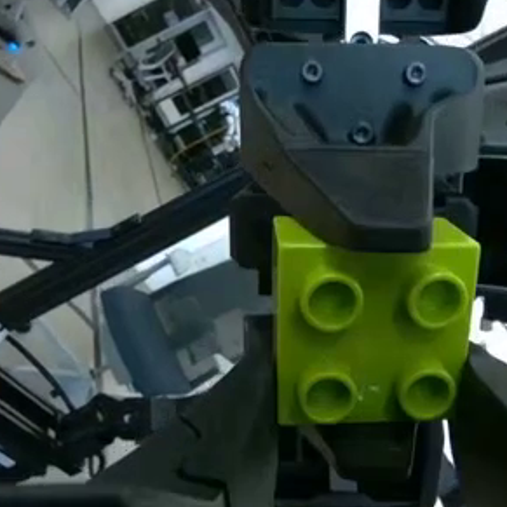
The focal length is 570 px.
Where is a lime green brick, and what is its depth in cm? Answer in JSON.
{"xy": [371, 309], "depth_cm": 8.7}
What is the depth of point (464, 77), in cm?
13.2
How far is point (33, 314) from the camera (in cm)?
60.2
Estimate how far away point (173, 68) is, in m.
4.965
